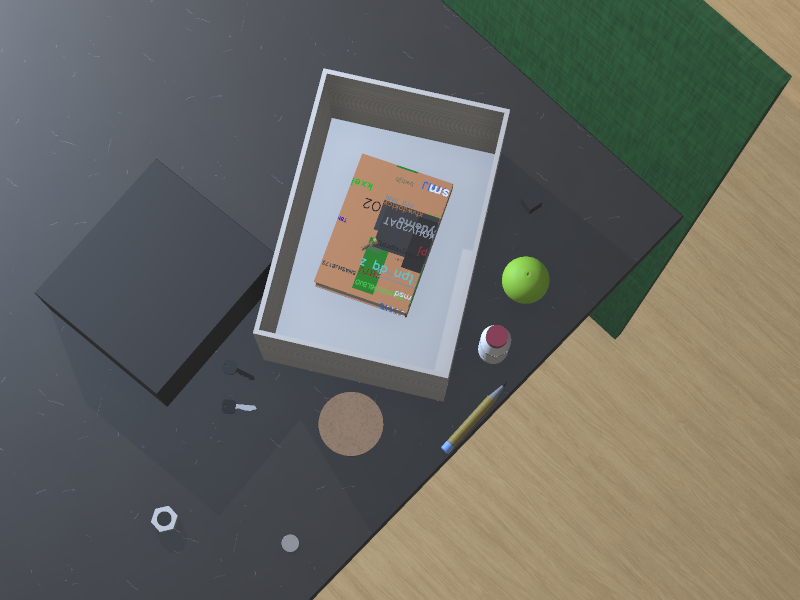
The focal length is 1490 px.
The bottle at (494,344) has a depth from the camera of 2.02 m.
By my estimate, the book at (397,229) is 2.12 m from the camera.
The estimated distance from the box at (159,281) to the book at (397,229) is 0.34 m.
Of the marker at (471,420) and pixel (678,338), the one nearer the lens is the marker at (471,420).
The straight-line distance between the marker at (471,420) and pixel (147,245) is 0.51 m.
The straight-line distance between pixel (447,127) and the bottle at (494,344) is 0.33 m.
From the lens, the box at (159,281) is about 2.03 m away.
